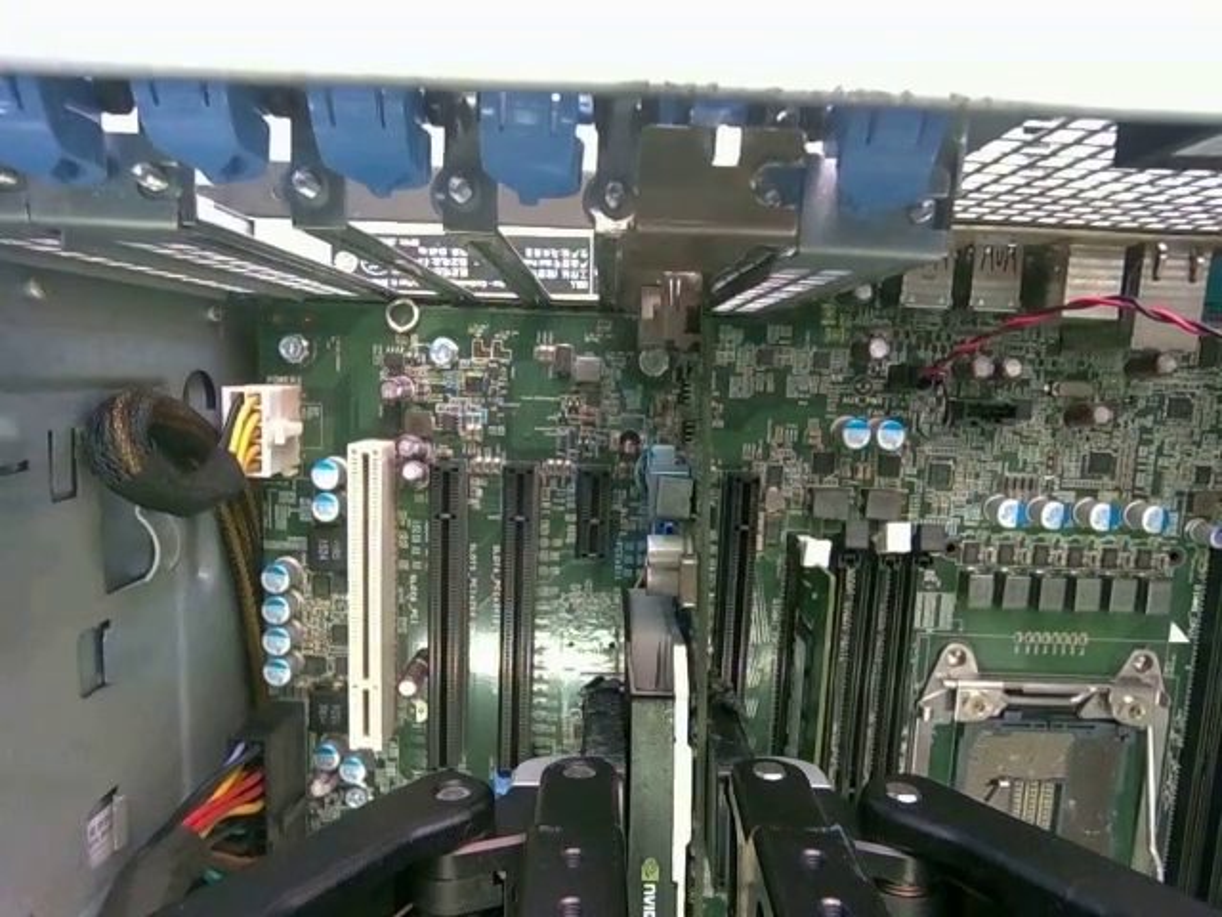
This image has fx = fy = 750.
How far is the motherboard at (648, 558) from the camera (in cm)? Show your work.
Real span: about 27.3 cm
Opposite edges: (265, 536), (1205, 590)
Span in the image = sqrt((1205 - 265)^2 + (590 - 536)^2) = 942 px
Distance = focal length * real span / span in the image = 750 * 27.3 / 942 = 21.7 cm
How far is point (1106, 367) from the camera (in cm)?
21.0
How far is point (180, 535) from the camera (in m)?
0.184
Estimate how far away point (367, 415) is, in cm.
21.0
